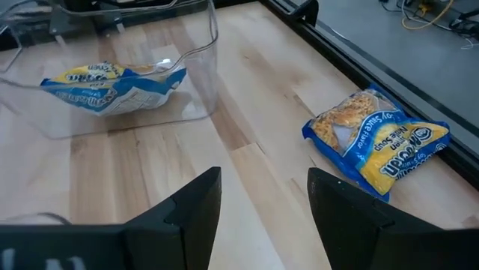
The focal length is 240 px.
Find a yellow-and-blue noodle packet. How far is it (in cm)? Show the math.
Location: (376, 142)
Endpoints: (343, 100), (415, 167)
Span in the image = sqrt((415 - 343)^2 + (167 - 100)^2) = 98 px
Actual span ≈ 11.0 cm
Distance = focal length * actual span / span in the image = 240 * 11.0 / 98 = 26.9 cm
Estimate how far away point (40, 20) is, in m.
0.45
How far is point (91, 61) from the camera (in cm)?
43.6
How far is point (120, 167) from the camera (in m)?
0.29
